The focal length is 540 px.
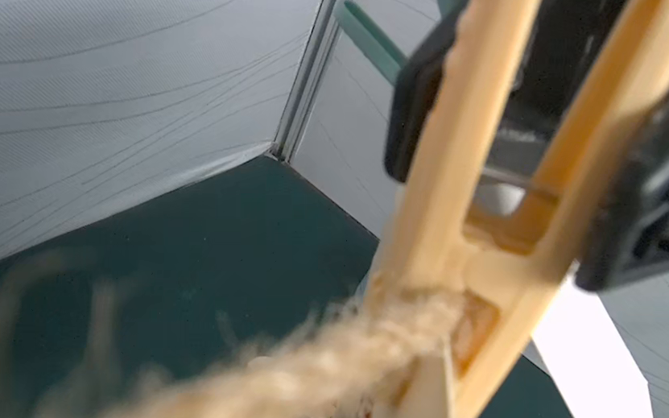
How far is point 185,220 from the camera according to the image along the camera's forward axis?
684 millimetres

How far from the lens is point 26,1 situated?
1.396ft

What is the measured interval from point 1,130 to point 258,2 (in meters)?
0.322

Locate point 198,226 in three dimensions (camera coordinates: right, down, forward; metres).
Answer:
(-0.171, 0.023, 0.682)

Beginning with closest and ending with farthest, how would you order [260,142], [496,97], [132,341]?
[496,97], [132,341], [260,142]

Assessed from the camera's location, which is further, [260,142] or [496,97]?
[260,142]

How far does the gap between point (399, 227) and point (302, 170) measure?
0.844 metres

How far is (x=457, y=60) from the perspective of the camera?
7.0 cm

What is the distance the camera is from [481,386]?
0.268ft

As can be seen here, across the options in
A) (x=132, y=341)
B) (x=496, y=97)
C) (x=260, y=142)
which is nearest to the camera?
(x=496, y=97)

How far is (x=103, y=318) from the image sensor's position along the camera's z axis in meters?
0.532

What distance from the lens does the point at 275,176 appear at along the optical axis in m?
0.833

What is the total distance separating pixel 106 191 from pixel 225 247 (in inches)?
5.81

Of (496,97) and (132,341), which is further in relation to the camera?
(132,341)

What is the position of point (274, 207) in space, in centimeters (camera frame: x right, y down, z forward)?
(-8.5, 0.1, 77.5)

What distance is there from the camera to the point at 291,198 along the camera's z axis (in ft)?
2.648

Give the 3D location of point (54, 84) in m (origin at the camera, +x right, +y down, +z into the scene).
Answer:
(-0.244, -0.099, 0.487)

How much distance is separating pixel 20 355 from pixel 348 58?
0.565 metres

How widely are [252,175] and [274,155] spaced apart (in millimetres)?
103

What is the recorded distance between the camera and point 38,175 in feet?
1.735

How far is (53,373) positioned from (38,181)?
17.6 centimetres

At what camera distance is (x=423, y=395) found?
73 mm
